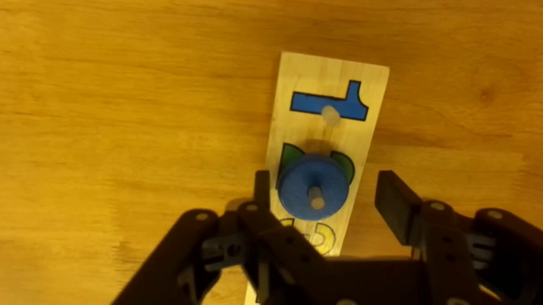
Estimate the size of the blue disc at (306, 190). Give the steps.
Real span: about 3.7 cm
Edges: (282, 205), (342, 171)
Span in pixels = sqrt((342 - 282)^2 + (205 - 171)^2) = 69 px
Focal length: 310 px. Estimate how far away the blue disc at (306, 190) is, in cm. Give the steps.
Depth = focal length * real span / span in pixels = 310 * 3.7 / 69 = 16.6 cm
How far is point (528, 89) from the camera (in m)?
0.165
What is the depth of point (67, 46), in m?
0.155
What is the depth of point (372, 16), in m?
0.151
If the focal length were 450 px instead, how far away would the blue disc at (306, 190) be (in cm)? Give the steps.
Depth = focal length * real span / span in pixels = 450 * 3.7 / 69 = 24.1 cm
